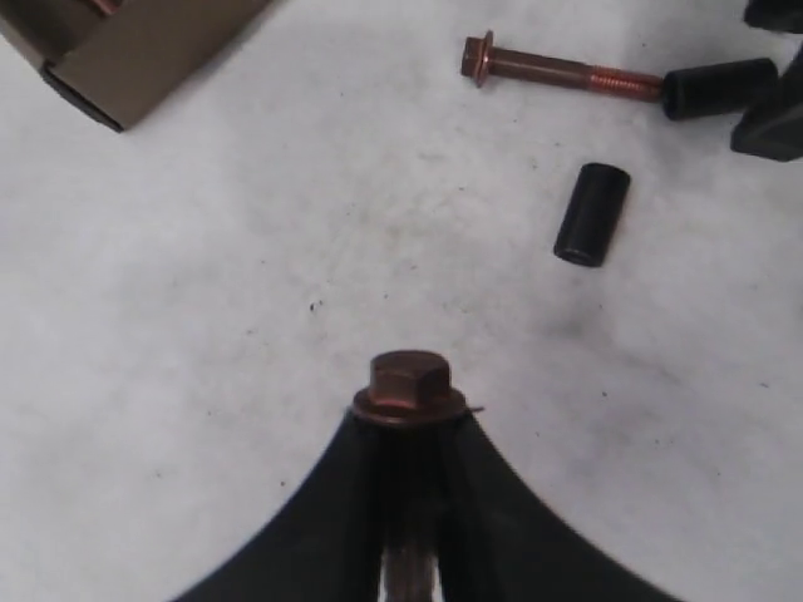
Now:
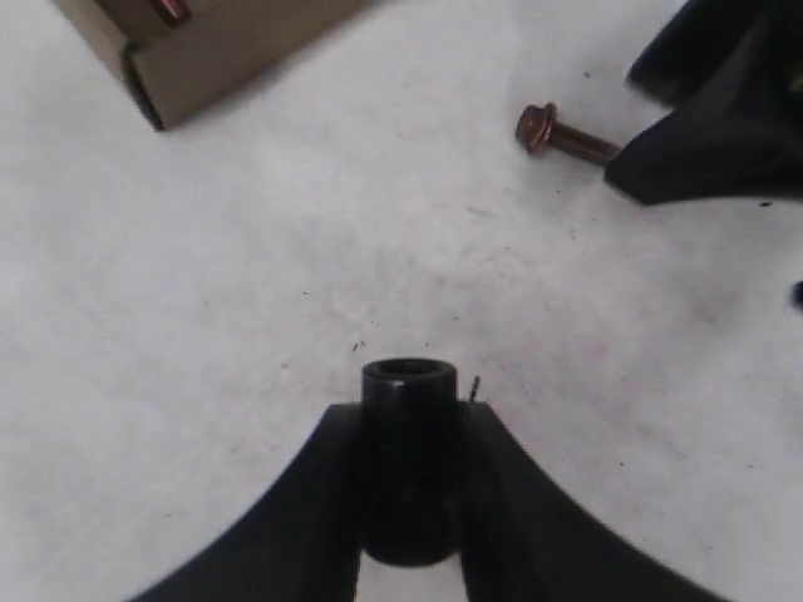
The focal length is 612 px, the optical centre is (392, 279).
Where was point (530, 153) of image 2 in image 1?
[479, 87]
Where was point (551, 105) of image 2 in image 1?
[489, 33]
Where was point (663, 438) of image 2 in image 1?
[655, 367]
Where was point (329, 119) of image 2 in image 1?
[272, 92]
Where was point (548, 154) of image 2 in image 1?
[500, 84]
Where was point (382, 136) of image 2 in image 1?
[325, 98]
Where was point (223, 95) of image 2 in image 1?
[174, 89]
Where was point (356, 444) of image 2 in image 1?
on the gripper
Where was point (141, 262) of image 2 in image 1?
[117, 253]
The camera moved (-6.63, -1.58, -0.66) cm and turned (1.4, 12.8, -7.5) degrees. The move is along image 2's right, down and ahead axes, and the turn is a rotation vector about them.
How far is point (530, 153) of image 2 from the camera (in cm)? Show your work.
Same point in image 1: (479, 87)
Lens distortion: small
Corrected for the turn = (479, 87) rotated by (-1.4, -12.8, 7.5) degrees = (365, 109)
Disparity in x = 365 - 530 = -165 px
Pixels from centre = 365 - 392 = -27 px
Depth = (focal length * move right - pixels from centre * move ahead) / disparity = (612 * (-6.63) - (-27) * (-0.66)) / (-165) = (-4057.56 - 17.82) / (-165) = -4075.38 / (-165) = 24.7 cm
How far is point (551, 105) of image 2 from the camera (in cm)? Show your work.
Same point in image 1: (489, 33)
Lens distortion: small
Corrected for the turn = (489, 33) rotated by (-1.4, -12.8, 7.5) degrees = (381, 59)
Disparity in x = 381 - 551 = -170 px
Pixels from centre = 381 - 392 = -11 px
Depth = (focal length * move right - pixels from centre * move ahead) / disparity = (612 * (-6.63) - (-11) * (-0.66)) / (-170) = (-4057.56 - 7.26) / (-170) = -4064.82 / (-170) = 23.9 cm
